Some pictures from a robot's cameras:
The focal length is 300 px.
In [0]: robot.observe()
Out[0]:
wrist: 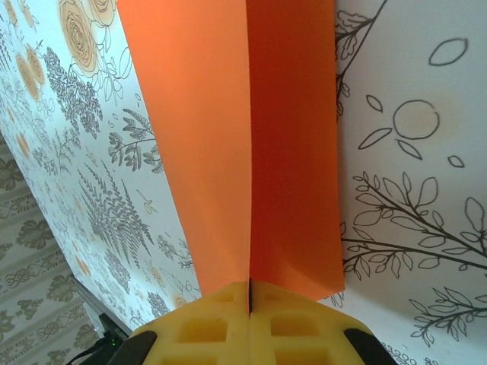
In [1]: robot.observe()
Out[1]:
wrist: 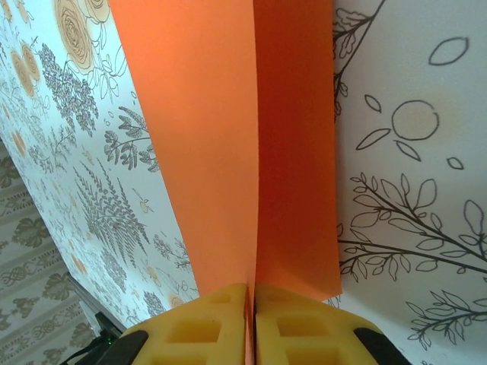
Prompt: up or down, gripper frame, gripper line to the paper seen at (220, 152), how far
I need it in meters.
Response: up by 0.037 m

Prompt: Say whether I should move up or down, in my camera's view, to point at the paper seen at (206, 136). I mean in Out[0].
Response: up

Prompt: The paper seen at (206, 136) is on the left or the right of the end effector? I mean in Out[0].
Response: left

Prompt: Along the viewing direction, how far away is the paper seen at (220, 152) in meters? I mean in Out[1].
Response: 0.103 m

